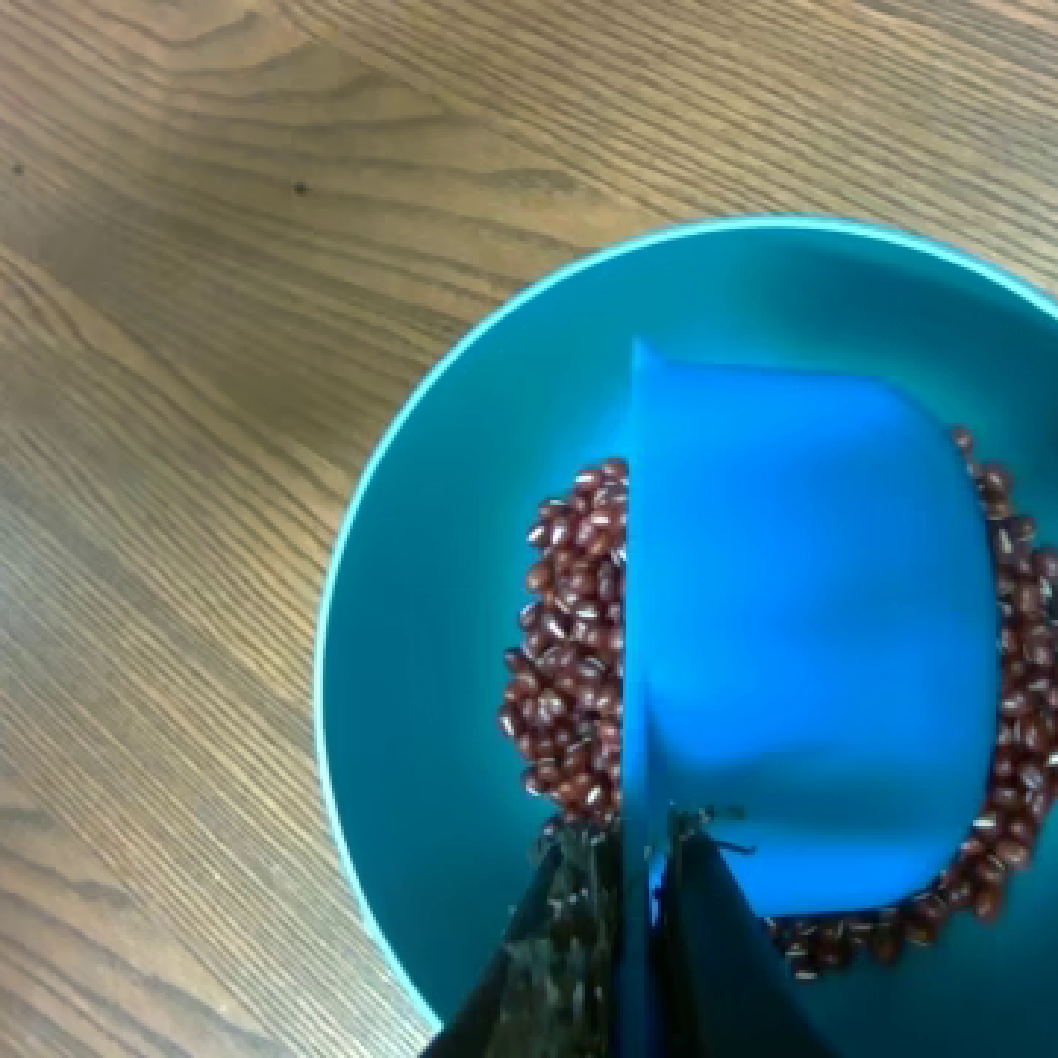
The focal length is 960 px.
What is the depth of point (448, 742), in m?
0.21
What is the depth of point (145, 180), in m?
0.35
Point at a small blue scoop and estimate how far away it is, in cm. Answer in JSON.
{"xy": [815, 665], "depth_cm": 11.3}
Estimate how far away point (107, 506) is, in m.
0.34
